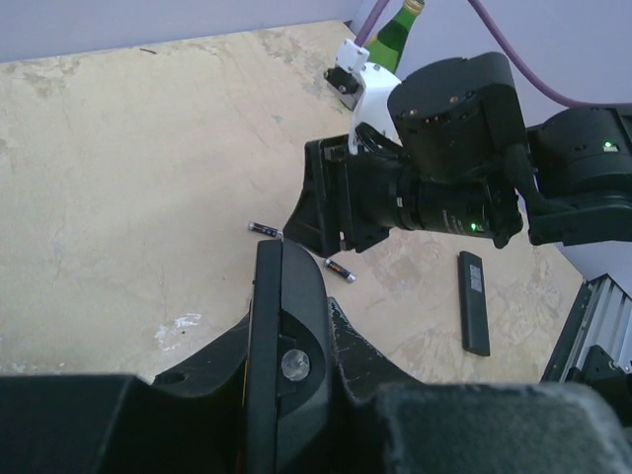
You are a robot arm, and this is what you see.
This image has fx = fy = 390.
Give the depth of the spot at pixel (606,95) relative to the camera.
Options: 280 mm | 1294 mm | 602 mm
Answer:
602 mm
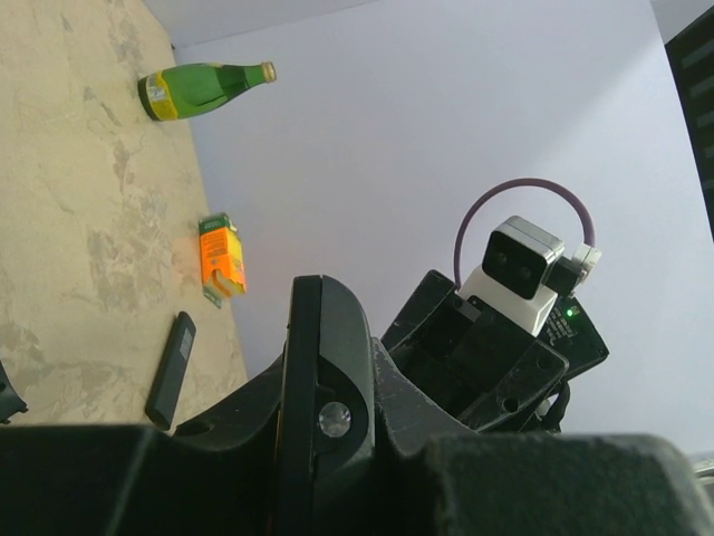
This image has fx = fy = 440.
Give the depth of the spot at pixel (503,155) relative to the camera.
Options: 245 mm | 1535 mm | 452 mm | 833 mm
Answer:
833 mm
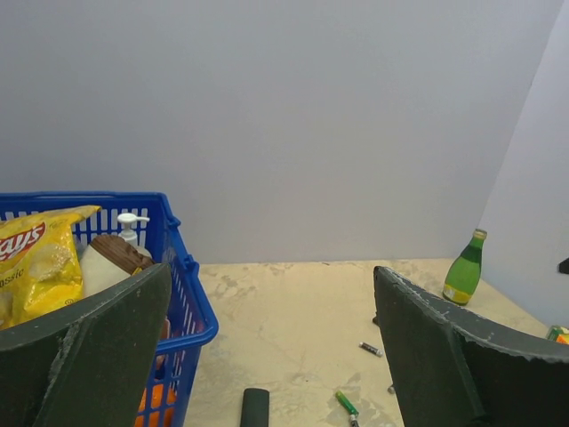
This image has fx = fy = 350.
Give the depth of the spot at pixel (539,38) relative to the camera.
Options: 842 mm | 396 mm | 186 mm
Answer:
842 mm
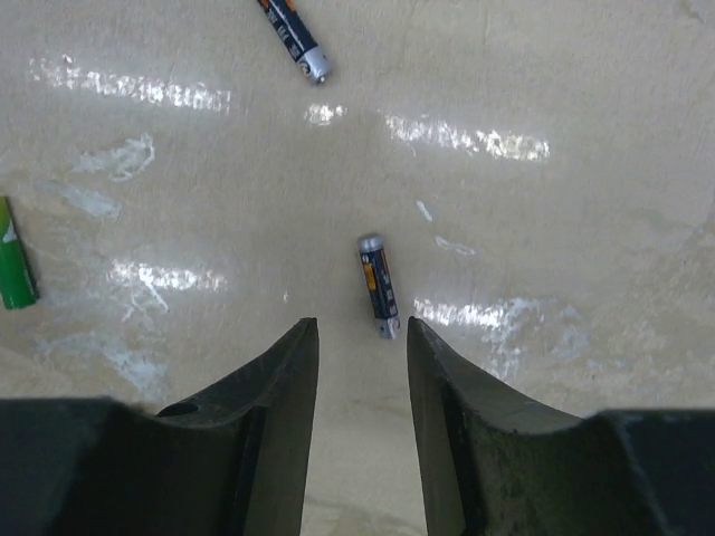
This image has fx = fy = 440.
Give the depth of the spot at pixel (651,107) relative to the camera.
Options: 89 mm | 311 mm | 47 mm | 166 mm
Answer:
166 mm
